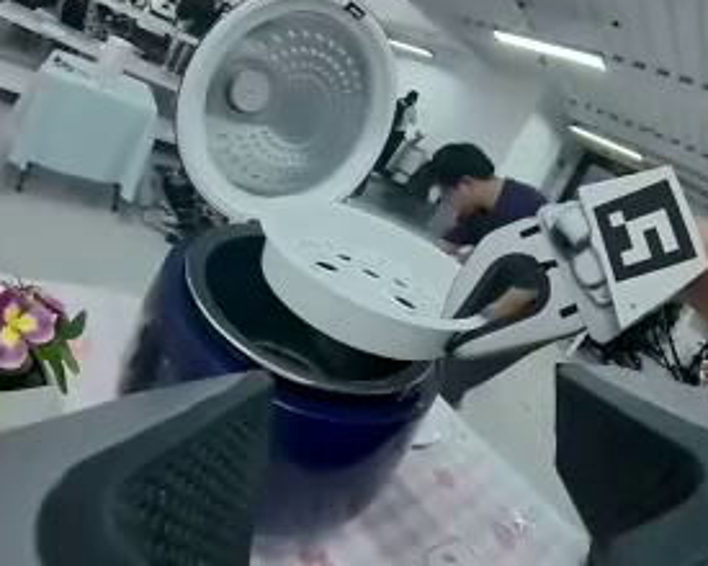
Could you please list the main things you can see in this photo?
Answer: I can see a rice cooker, a white basket with holes, a gripper with a black-and-white marker, a flower, tables and people in the background.
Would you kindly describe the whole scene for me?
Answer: A dark blue rice cooker stands open on a patterned tablecloth, and a white basket with holes is being held over its opening by a gripper that carries a black-and-white marker. A purple and yellow flower sits off to the left. Behind them is a bright room with ceiling lights, a cloth-covered table and a person with dark hair.
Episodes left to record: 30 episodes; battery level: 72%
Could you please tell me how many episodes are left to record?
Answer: 30 episodes
Guess how far the spot at (240, 114) is from the lens. (in meters) Just the number.
Answer: 0.364
Depth estimate for the dark blue rice cooker located at (338, 418), please. (in meters) Just the number.
Answer: 0.267
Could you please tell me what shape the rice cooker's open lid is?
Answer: The open lid is round.
